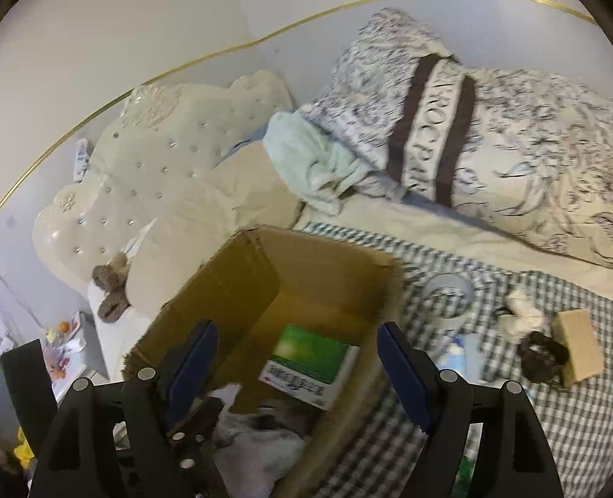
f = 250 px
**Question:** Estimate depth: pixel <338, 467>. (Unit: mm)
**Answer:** That's 209 mm.

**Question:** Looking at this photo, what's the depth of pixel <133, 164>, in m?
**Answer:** Its depth is about 0.858 m.

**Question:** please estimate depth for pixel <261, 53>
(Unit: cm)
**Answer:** It's about 122.3 cm away.

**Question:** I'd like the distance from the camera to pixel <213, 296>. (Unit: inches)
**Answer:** 12.7 in from the camera.

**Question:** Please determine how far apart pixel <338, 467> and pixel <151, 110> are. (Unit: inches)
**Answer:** 52.6 in or so.

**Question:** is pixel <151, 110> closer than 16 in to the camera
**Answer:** no

